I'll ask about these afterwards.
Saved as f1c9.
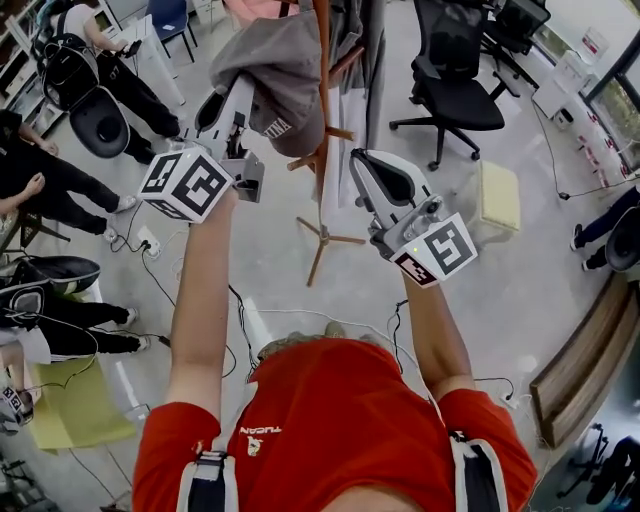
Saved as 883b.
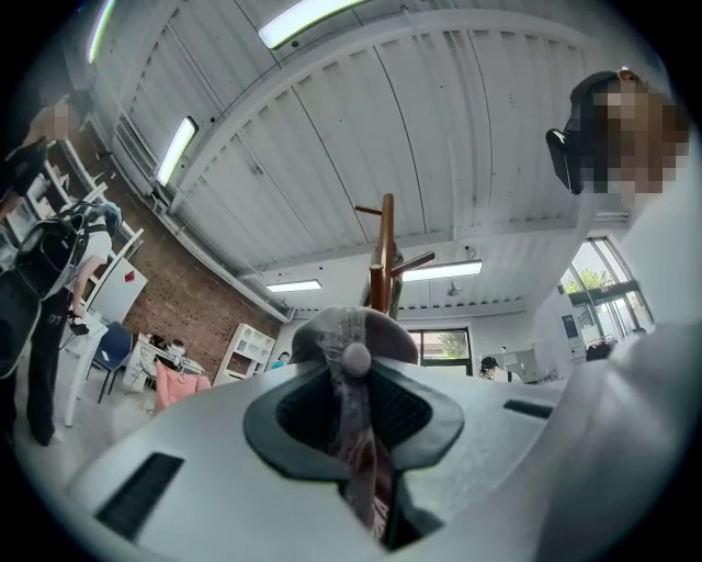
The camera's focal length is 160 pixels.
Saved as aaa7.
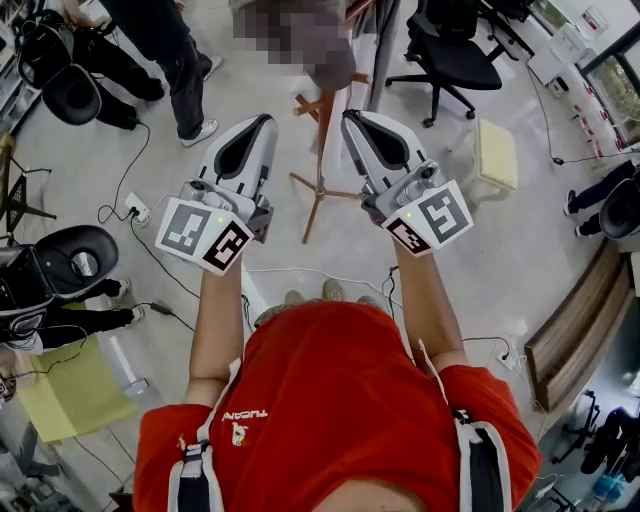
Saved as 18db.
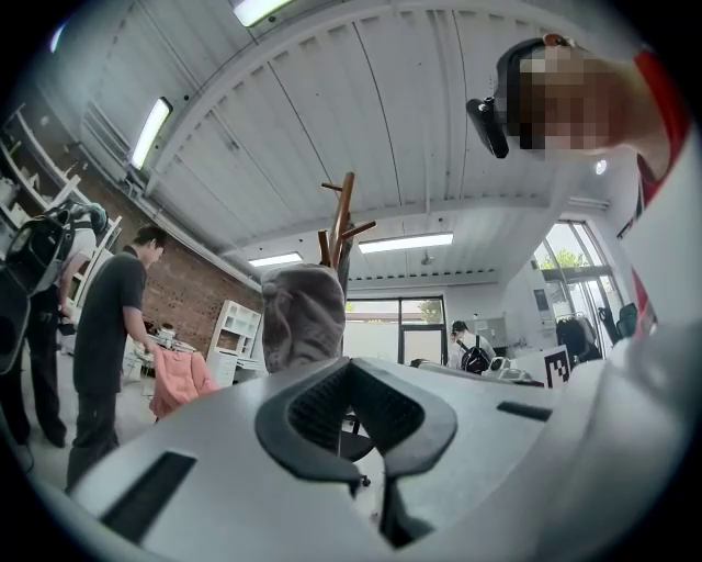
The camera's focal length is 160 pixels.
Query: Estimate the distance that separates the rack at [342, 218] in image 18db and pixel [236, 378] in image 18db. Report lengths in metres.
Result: approx 3.72 metres
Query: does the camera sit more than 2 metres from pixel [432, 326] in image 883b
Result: Yes.
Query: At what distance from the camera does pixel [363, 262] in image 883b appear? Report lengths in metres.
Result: It's roughly 2.43 metres from the lens.
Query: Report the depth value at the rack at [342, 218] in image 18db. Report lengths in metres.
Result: Estimated at 0.42 metres.
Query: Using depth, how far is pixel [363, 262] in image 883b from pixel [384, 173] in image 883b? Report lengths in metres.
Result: ~1.28 metres
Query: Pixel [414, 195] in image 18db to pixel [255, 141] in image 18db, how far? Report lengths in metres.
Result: Estimated: 1.89 metres.
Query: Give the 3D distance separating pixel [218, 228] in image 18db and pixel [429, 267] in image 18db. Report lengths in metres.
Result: roughly 4.18 metres
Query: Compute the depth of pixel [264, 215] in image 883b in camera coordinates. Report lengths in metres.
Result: Maybe 2.06 metres.
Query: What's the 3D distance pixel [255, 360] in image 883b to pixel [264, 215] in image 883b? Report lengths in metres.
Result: It comes to 3.04 metres.
